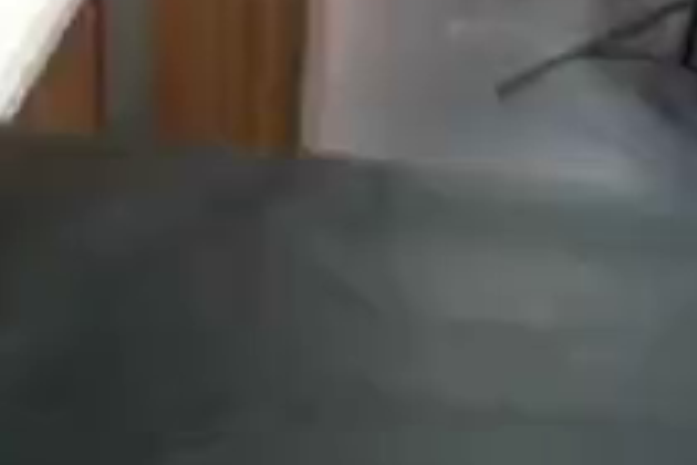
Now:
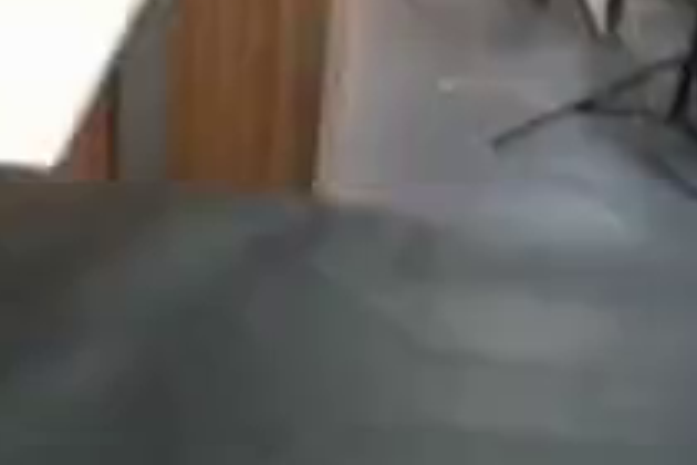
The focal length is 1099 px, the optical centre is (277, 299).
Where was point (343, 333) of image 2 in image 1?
[296, 292]
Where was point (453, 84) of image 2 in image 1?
[458, 29]
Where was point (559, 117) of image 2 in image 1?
[566, 62]
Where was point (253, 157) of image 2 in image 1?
[240, 105]
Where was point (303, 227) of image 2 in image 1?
[260, 178]
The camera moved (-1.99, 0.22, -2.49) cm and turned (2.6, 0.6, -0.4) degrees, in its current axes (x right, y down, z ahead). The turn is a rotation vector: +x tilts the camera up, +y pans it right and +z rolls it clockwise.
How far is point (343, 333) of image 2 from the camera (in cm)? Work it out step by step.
In image 1: (296, 292)
Lens distortion: small
Without the rotation = (296, 292) rotated by (-2.6, -0.6, 0.4) degrees = (284, 342)
Parallax in x = 284 - 343 = -59 px
Pixels from centre = 284 - 277 = 7 px
Depth = (focal length * move right - pixels from centre * move ahead) / parallax = (1099 * (-1.99) - 7 * (-2.49)) / (-59) = (-2187.01 - (-17.43)) / (-59) = -2169.58 / (-59) = 36.8 cm
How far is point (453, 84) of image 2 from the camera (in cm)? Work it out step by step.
In image 1: (458, 29)
Lens distortion: small
Without the rotation = (458, 29) rotated by (-2.6, -0.6, 0.4) degrees = (446, 83)
Parallax in x = 446 - 453 = -7 px, too small to triangulate
Depth by eye ~ 272.6 cm
